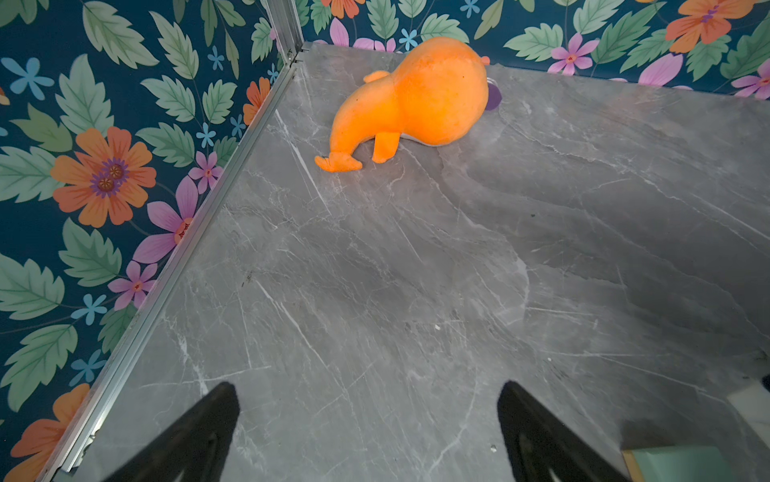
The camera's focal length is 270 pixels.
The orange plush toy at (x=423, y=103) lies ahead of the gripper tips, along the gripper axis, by 27.9 cm.
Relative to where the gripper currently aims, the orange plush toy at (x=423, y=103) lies 5.8 cm to the right and 8.1 cm up.
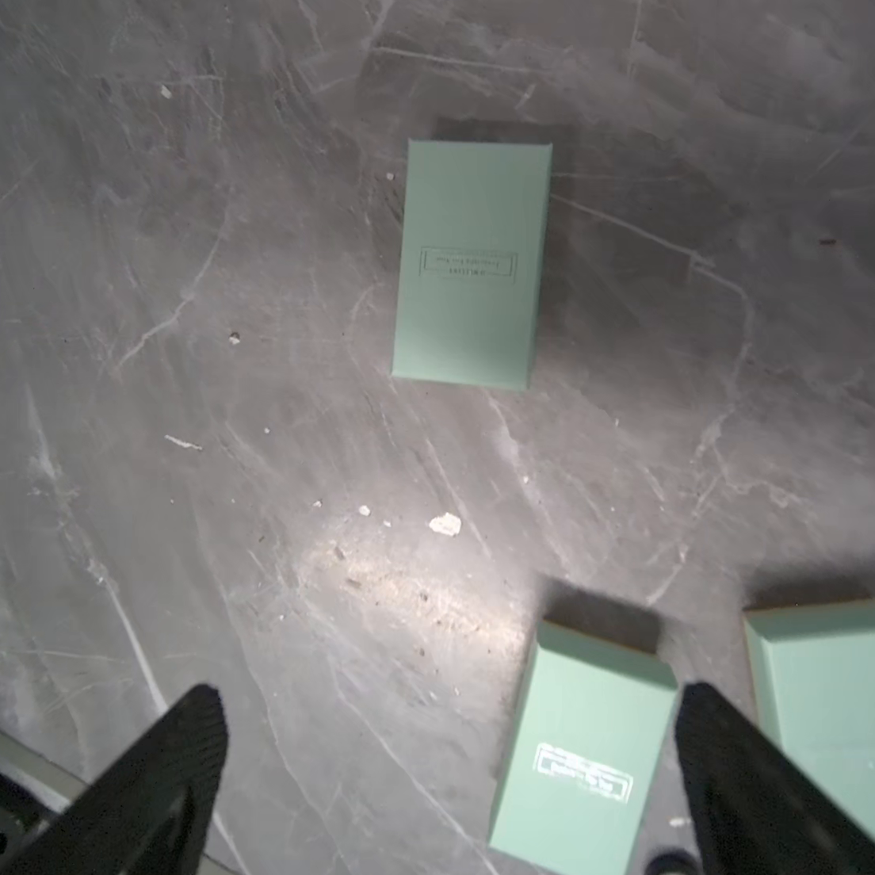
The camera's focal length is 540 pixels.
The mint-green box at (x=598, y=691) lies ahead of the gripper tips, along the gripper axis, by 6.8 cm.
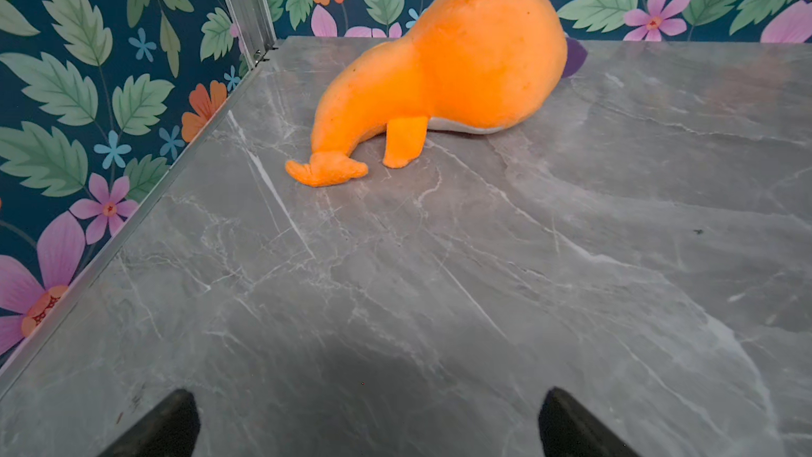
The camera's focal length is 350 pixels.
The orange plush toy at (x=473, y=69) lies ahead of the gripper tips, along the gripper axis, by 19.2 cm.
